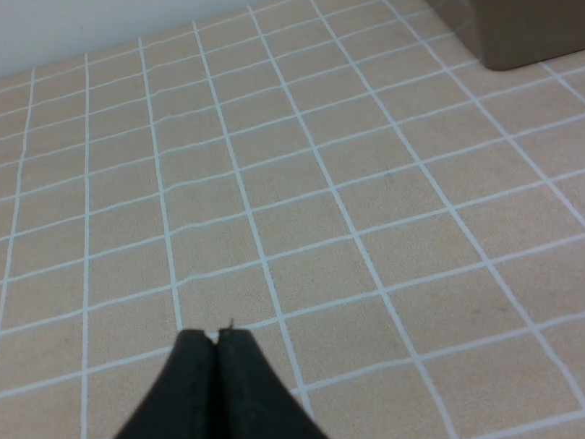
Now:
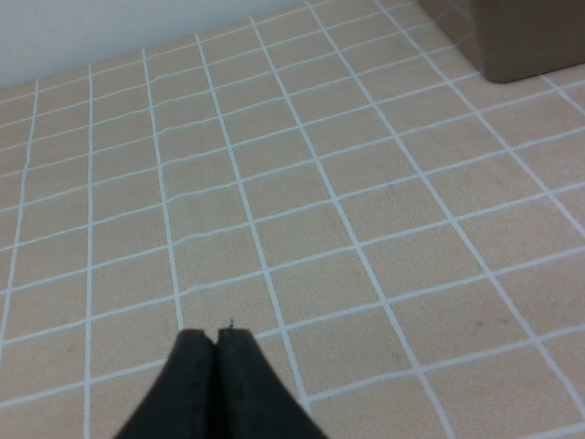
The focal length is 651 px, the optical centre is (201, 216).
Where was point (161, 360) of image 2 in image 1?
[158, 351]
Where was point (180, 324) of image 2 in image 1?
[177, 314]
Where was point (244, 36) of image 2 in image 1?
[242, 24]
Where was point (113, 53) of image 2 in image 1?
[109, 42]
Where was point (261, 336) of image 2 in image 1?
[259, 326]
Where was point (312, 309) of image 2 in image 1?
[310, 298]
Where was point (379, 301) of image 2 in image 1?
[377, 289]
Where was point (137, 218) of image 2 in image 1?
[133, 207]
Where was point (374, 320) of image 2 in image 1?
[371, 309]
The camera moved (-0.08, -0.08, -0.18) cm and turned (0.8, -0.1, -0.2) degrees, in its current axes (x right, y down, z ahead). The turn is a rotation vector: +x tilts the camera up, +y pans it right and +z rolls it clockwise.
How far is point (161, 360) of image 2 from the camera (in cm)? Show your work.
Same point in image 1: (158, 351)
Lens distortion: small
Corrected for the turn = (158, 351) rotated by (-0.8, 0.1, 0.2) degrees = (159, 360)
Disparity in x = 159 − 161 = -2 px, too small to triangulate
Estimated depth ≈ 30.8 cm
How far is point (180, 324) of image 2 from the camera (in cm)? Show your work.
Same point in image 1: (177, 314)
Lens distortion: small
Corrected for the turn = (177, 314) rotated by (-0.8, 0.1, 0.2) degrees = (178, 323)
Disparity in x = 178 − 180 = -2 px, too small to triangulate
Estimated depth ≈ 32.0 cm
